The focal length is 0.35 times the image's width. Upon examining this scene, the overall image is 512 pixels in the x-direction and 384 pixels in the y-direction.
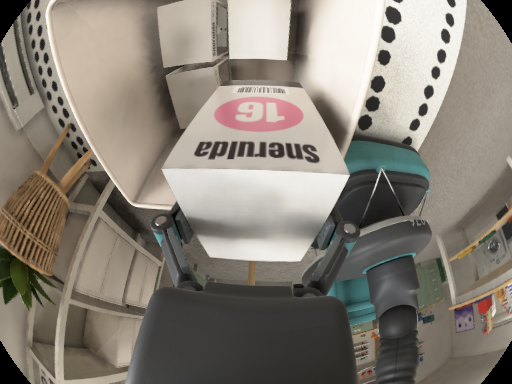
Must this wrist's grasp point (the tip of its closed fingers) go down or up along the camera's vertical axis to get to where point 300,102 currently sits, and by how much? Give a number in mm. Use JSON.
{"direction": "up", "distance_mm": 75}

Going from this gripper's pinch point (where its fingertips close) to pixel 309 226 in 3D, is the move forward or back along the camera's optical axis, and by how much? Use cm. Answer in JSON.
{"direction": "back", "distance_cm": 3.2}

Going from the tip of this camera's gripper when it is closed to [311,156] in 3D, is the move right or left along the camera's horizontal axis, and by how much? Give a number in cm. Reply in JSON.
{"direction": "right", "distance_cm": 2.5}

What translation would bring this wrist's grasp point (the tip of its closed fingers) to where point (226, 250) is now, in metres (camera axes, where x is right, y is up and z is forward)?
(-0.025, -0.043, 0.004)

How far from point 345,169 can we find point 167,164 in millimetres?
81

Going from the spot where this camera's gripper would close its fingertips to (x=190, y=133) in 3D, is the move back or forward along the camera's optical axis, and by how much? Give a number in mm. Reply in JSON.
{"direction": "back", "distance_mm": 44}

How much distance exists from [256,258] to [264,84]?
168 mm

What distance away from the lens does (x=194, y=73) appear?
229 mm

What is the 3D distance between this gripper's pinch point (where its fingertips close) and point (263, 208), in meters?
0.044

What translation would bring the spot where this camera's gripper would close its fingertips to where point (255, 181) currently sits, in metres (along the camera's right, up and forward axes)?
(-0.001, 0.010, -0.059)

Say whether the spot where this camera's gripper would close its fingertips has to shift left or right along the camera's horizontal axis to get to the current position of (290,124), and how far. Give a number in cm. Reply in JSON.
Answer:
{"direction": "right", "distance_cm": 2.0}

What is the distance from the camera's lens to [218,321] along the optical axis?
42 millimetres

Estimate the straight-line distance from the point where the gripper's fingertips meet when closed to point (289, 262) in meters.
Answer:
1.425

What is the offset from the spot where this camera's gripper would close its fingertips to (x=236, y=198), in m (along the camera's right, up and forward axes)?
(-0.010, 0.002, -0.049)

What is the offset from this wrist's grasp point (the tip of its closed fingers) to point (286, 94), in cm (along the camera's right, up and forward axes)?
(2.6, 9.0, 0.0)

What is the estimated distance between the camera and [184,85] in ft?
0.799

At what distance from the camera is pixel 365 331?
4.888 ft

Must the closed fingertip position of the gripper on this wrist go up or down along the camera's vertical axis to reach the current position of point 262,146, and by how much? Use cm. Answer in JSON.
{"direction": "up", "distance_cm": 2.7}

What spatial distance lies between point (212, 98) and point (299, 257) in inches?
6.09

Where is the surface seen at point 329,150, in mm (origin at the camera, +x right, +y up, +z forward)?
(36, 21, 82)
